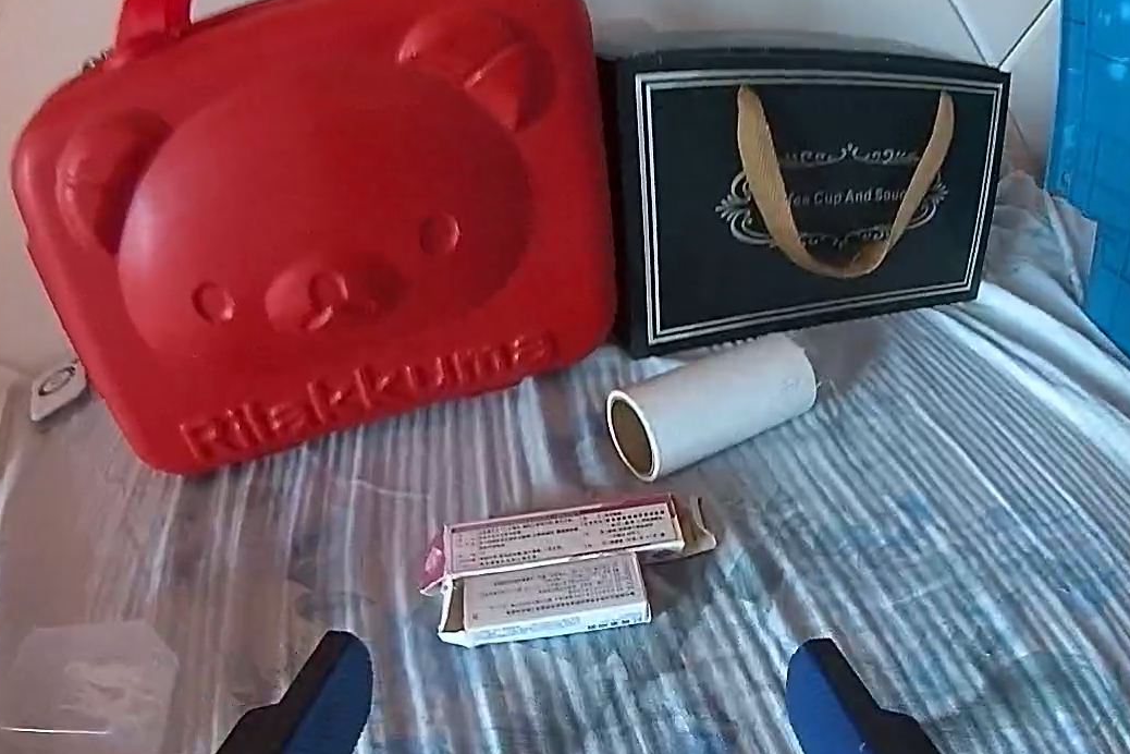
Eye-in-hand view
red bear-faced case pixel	(x=324, y=209)
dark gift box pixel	(x=811, y=197)
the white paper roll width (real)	4.4 cm.
